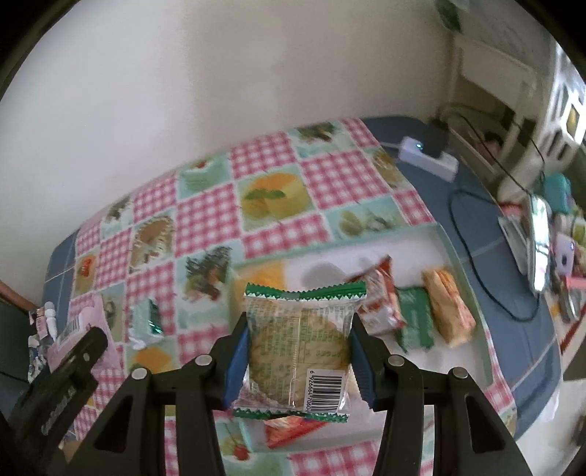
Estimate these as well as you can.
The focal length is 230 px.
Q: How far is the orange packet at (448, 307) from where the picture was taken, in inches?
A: 8.0
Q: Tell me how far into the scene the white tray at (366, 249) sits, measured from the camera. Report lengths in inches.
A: 11.5
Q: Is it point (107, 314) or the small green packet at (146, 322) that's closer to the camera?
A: small green packet at (146, 322)
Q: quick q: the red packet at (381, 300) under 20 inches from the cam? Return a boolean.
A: true
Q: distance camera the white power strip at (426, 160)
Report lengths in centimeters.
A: 33.6
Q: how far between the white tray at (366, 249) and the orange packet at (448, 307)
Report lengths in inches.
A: 5.3
